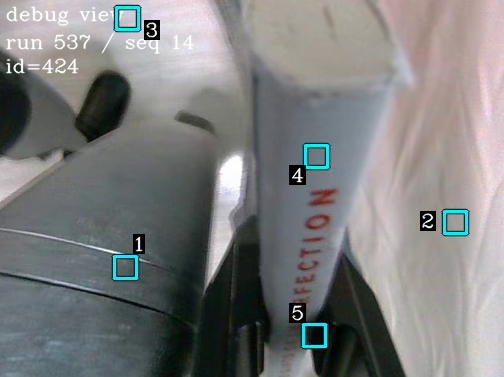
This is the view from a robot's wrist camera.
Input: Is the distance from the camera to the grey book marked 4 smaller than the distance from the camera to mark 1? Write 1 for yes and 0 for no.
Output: 1
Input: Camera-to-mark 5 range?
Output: 7.4 cm
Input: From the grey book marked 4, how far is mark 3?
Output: 63.6 cm
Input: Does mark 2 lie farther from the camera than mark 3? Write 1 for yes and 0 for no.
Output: 0
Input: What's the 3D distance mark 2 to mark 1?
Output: 27.4 cm
